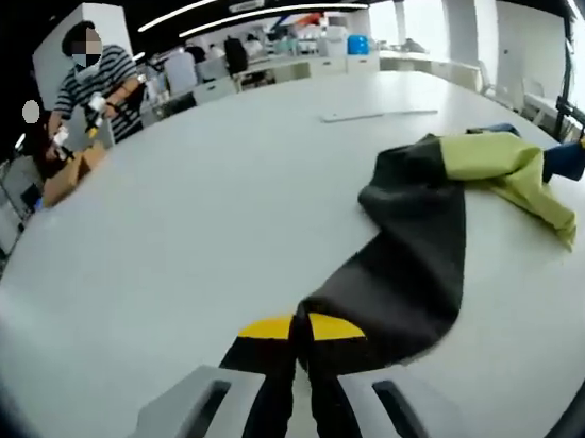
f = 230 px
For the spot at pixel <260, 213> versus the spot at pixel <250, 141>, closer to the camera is the spot at pixel <260, 213>.
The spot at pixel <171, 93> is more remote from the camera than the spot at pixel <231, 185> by 1540 mm.
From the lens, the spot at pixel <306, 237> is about 216 mm away.
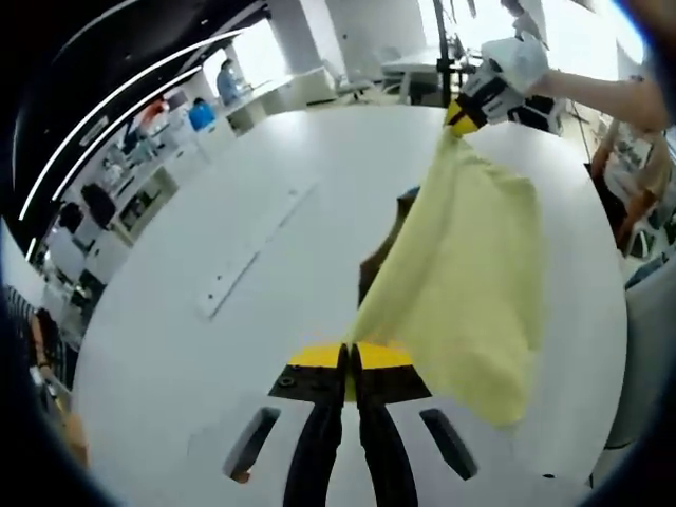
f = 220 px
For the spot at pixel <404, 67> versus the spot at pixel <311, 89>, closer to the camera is the spot at pixel <404, 67>.
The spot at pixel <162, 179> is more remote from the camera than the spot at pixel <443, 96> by 928 mm.
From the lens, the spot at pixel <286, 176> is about 439 mm away.
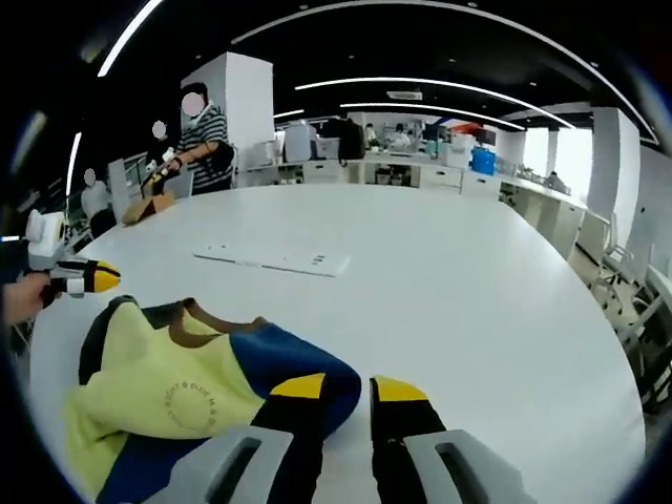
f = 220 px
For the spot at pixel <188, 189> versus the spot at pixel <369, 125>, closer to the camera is the spot at pixel <188, 189>.
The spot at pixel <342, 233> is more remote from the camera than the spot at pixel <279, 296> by 146 mm.
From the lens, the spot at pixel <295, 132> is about 1961 mm away.
